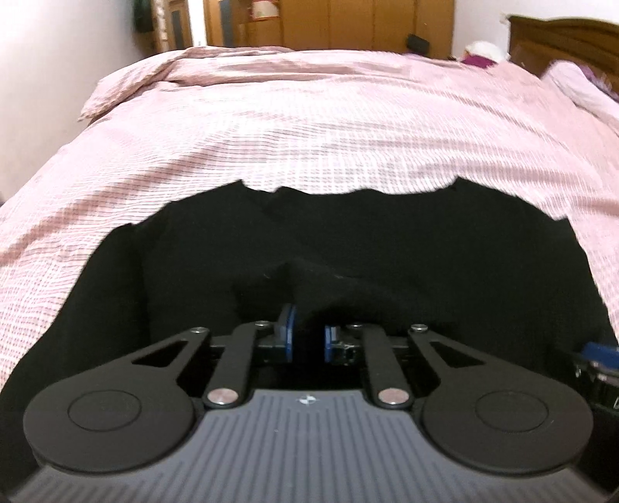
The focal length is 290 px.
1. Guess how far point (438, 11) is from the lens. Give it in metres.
Maybe 1.874 m.
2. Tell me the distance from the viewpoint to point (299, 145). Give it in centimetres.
Looks like 36.7 cm.
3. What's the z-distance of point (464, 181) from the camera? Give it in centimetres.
30.8 cm from the camera.
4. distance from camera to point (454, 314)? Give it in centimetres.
Roughly 18.4 cm.
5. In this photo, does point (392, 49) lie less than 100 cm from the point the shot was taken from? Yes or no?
no
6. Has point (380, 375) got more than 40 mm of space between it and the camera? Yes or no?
yes
